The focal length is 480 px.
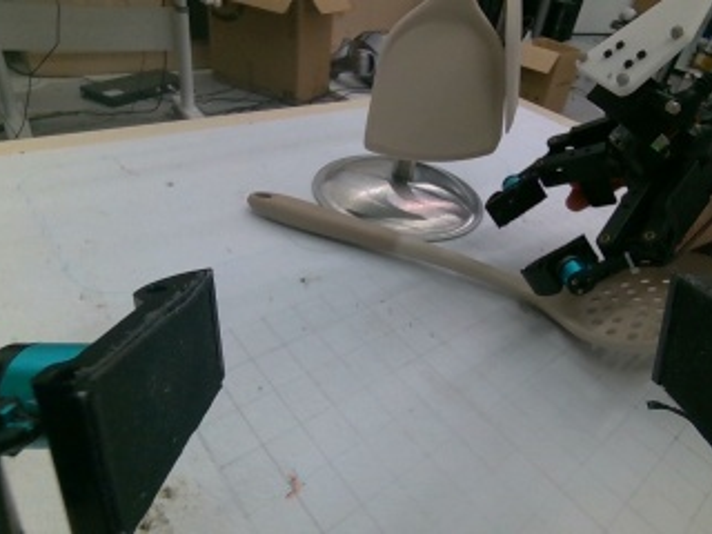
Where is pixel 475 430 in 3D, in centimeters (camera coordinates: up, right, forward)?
(-8.2, 6.0, 23.8)

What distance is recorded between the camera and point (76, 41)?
1706 millimetres

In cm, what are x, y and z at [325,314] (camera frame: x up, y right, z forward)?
(-2.9, -1.7, 29.3)

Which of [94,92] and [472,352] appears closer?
[472,352]

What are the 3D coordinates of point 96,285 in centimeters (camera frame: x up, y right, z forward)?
(-1.1, -15.0, 29.1)

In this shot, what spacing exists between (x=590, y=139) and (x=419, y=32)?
0.131 m

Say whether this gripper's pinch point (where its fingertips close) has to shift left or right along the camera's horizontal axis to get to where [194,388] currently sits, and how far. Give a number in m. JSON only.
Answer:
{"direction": "left", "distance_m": 0.044}

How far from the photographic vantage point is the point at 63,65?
2230mm

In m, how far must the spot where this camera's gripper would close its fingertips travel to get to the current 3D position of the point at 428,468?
0.136

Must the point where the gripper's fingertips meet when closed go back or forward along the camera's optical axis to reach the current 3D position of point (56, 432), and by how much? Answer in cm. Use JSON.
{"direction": "back", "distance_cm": 5.6}

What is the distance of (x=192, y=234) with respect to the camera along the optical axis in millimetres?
342

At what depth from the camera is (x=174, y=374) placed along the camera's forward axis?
7.4cm

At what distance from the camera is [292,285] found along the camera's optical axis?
31.0 cm

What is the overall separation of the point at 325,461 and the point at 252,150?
32.3cm

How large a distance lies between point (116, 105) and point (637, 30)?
7.325 feet

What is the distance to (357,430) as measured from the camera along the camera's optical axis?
0.759ft

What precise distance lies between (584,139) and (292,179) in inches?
9.28

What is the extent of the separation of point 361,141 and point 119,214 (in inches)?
10.04

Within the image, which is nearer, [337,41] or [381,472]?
[381,472]

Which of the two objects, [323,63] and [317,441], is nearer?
[317,441]

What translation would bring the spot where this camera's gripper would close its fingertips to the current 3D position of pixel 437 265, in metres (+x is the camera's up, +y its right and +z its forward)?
(0.008, 0.040, 0.223)

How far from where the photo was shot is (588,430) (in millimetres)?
243

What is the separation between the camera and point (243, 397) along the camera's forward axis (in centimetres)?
24.0

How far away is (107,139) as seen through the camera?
0.442 m

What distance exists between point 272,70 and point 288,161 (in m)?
2.072

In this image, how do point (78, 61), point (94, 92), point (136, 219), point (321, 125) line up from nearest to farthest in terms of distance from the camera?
point (136, 219) < point (321, 125) < point (94, 92) < point (78, 61)

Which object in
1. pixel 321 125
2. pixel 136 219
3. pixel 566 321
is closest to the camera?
pixel 566 321
